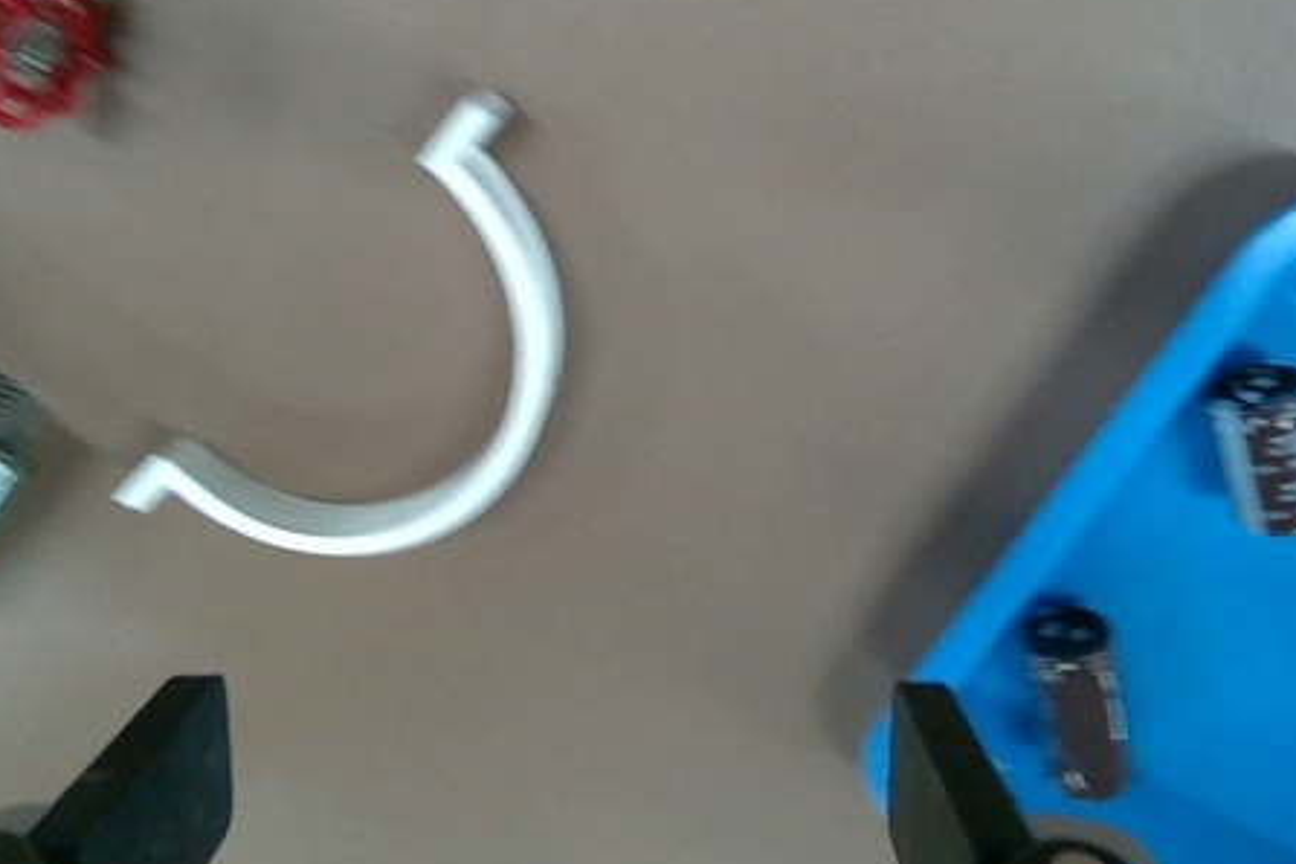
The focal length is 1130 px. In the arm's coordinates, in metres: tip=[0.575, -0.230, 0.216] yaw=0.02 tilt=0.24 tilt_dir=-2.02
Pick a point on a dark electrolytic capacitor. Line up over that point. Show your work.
Dark electrolytic capacitor: pixel (1268, 427)
Where the gripper would land: (671, 303)
Gap right in the image ~ 0.181 m
Gap up in the image ~ -0.027 m
Image right, in the arm's axes = (cos(yaw), sin(yaw)) = (cos(0.02), sin(0.02)) = (1.000, 0.020)
Image up, in the arm's axes = (-sin(yaw), cos(yaw)) = (-0.020, 1.000)
Move = gap right * image right + gap up * image up = 0.181 * (1.000, 0.020) + (-0.027) * (-0.020, 1.000) = (0.182, -0.023) m
New position = tip + move = (0.575, -0.230) + (0.182, -0.023) = (0.757, -0.253) m
Distance to move = sqrt(0.182**2 + (-0.023)**2) = 0.183 m
Already lined up (within 0.02 m)? 0.183 >= 0.02, so no
